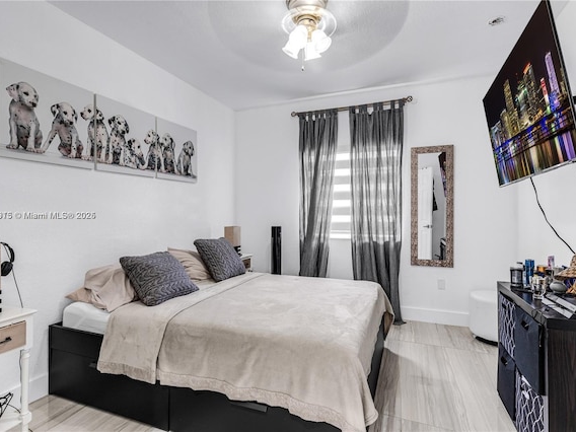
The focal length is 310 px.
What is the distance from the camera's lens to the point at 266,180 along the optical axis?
14.8ft

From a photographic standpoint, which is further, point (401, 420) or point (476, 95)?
point (476, 95)

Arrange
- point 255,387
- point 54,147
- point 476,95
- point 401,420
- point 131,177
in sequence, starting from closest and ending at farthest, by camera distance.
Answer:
point 255,387 → point 401,420 → point 54,147 → point 131,177 → point 476,95

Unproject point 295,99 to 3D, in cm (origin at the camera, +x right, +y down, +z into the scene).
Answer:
(10, -156, 423)

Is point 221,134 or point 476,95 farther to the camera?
point 221,134

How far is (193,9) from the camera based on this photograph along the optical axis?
2353 mm

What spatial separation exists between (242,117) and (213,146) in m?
0.80

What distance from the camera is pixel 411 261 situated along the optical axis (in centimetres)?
378

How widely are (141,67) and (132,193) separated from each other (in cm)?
123

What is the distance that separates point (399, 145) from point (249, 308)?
2.69 metres

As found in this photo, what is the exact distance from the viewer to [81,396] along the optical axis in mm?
2148

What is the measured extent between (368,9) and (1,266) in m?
3.01

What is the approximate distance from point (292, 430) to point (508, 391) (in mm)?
1443

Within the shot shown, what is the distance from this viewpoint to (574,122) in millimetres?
1320

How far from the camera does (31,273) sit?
85.5 inches

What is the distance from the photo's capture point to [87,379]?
6.95 ft

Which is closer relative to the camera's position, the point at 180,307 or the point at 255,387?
the point at 255,387

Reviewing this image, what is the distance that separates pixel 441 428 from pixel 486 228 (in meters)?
2.41

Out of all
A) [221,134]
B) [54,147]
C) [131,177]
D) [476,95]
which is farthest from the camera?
[221,134]

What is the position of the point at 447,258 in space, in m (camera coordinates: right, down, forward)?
(1.86, 0.49, 3.65)

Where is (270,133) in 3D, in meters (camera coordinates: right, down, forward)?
(-0.25, -1.18, 4.49)

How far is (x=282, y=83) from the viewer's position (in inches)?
145

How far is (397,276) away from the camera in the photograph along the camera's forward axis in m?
3.73
